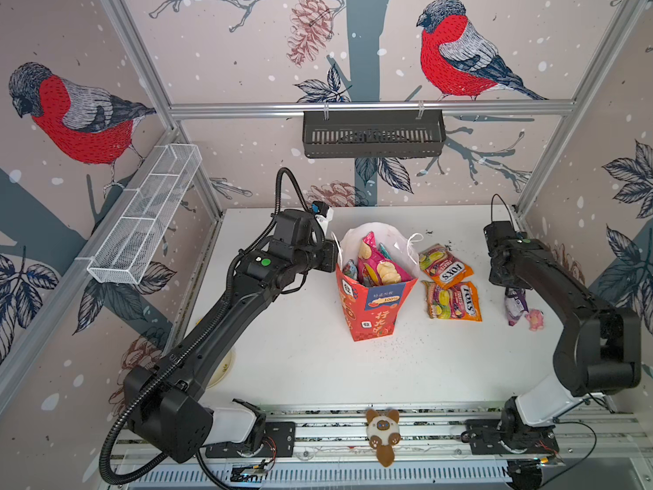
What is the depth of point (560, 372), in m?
0.50
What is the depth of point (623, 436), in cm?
75.9
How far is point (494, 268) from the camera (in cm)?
73.4
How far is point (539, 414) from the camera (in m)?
0.59
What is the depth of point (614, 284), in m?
0.81
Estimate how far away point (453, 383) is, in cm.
83.8
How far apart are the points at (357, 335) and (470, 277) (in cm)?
42.2
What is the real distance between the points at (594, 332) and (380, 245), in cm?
53.0
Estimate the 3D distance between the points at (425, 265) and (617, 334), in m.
0.57
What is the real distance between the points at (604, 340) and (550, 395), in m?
0.14
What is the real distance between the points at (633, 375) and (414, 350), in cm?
50.2
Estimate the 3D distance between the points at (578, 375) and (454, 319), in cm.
47.5
